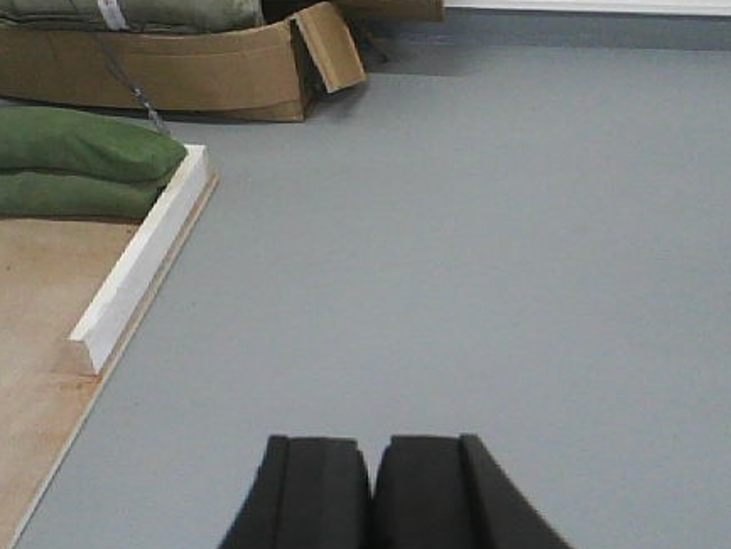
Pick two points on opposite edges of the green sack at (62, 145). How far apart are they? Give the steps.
True span ≈ 13.0 cm
Edges: (60, 170), (65, 109)
Apparent span = √((65 − 60)² + (170 − 109)²) = 61 px
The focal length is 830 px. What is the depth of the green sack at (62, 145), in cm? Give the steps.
Distance from the camera = focal length × true span ÷ apparent span = 830 × 13.0 ÷ 61 = 176.9 cm
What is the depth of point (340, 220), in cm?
179.9
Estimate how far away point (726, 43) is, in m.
2.451
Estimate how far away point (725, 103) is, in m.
2.197
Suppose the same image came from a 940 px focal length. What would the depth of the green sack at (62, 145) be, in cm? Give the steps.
Distance from the camera = focal length × true span ÷ apparent span = 940 × 13.0 ÷ 61 = 200.3 cm
